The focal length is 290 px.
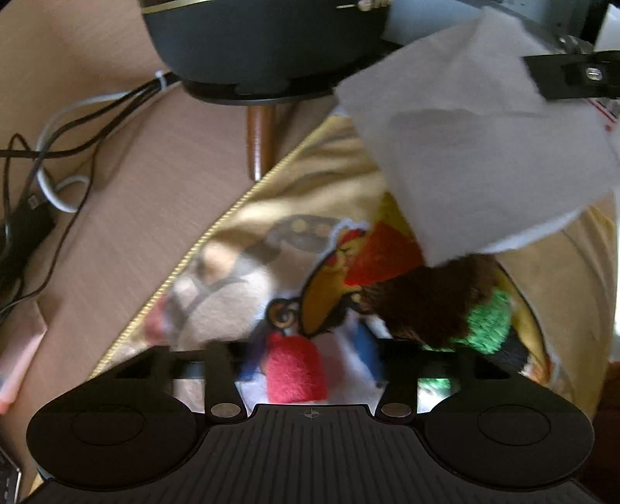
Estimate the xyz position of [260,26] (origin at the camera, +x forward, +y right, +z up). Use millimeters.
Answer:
(127, -29, 132)

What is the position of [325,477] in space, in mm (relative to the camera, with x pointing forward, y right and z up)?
(41, 3, -40)

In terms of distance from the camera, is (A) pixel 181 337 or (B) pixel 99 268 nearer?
(A) pixel 181 337

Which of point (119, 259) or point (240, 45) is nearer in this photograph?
point (240, 45)

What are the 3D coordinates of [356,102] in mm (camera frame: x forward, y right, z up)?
(102, 18, 60)

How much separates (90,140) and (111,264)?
12.9cm

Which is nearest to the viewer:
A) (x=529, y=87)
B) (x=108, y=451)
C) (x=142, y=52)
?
(x=108, y=451)

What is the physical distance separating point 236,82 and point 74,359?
0.239 meters

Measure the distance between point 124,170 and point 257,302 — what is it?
0.204 metres

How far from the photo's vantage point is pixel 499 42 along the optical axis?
75mm

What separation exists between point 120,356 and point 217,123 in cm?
22.9

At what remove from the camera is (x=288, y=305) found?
0.569 feet

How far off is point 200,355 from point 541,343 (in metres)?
0.211

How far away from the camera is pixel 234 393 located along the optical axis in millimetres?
68

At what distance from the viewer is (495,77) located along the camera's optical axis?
8.1 centimetres

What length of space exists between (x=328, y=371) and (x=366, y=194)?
127 mm

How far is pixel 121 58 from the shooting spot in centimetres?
21.9

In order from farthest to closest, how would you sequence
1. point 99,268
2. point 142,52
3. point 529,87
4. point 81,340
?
point 142,52, point 99,268, point 81,340, point 529,87

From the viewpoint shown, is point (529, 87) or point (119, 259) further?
point (119, 259)

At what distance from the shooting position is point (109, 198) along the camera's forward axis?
0.226m

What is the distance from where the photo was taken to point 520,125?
0.266 feet

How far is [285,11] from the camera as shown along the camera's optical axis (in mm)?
120

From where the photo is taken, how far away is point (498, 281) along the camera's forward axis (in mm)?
173
